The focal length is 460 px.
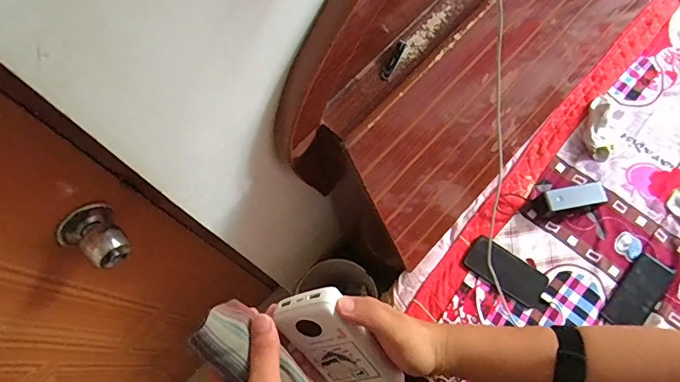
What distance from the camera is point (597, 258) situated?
0.919 metres

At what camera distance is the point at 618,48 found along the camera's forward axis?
1.075m

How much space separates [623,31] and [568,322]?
2.409ft

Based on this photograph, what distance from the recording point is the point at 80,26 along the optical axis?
0.334 m

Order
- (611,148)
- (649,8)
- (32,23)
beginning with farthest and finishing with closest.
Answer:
1. (649,8)
2. (611,148)
3. (32,23)

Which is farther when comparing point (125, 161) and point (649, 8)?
point (649, 8)

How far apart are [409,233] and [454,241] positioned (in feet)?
0.308

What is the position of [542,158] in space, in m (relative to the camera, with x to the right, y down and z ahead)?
(0.447, -0.072, 0.991)

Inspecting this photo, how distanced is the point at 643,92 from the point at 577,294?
1.670 ft

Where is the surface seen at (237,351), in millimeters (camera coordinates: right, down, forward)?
(-78, 124, 349)

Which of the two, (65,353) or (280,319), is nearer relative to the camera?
(280,319)

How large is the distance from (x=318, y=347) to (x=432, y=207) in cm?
65.5

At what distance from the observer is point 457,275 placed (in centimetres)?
91.1

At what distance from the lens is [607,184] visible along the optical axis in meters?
0.965

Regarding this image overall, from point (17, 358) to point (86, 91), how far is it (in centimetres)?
52.7

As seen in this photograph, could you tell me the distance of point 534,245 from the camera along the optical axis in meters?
0.930

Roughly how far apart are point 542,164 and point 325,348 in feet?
2.502

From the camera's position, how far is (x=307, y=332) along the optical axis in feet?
1.298

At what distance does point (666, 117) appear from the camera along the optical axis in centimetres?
101.7

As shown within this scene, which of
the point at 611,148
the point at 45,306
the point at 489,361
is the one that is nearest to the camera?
the point at 489,361

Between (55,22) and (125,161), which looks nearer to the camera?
(55,22)

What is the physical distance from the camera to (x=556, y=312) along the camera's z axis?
882 mm

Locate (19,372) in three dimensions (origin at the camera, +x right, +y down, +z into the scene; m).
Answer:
(-0.491, 0.280, 0.708)
